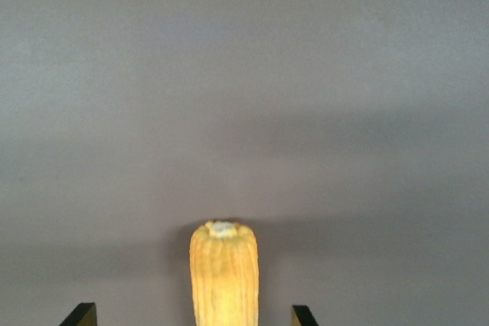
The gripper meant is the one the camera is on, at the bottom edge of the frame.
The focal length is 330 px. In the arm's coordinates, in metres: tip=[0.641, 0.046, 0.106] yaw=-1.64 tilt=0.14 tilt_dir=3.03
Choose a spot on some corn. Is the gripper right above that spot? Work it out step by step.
Corn: at (225, 310)
Going straight down, the gripper lands at: (202, 254)
Offset right in the picture ≈ 0.016 m
Offset up in the picture ≈ -0.042 m
Picture right, in the arm's axes = (cos(yaw), sin(yaw)) = (cos(-1.64), sin(-1.64)) = (-0.069, -0.998)
Picture up, in the arm's axes = (-sin(yaw), cos(yaw)) = (0.998, -0.069)
Move = offset right × picture right + offset up × picture up = 0.016 × (-0.069, -0.998) + (-0.042) × (0.998, -0.069) = (-0.043, -0.013) m
Goal = tip + move = (0.641, 0.046) + (-0.043, -0.013) = (0.598, 0.033) m
Length of the move = √((-0.043)² + (-0.013)²) = 0.045 m
Lined up (within 0.02 m)? 0.045 ≥ 0.02, so no
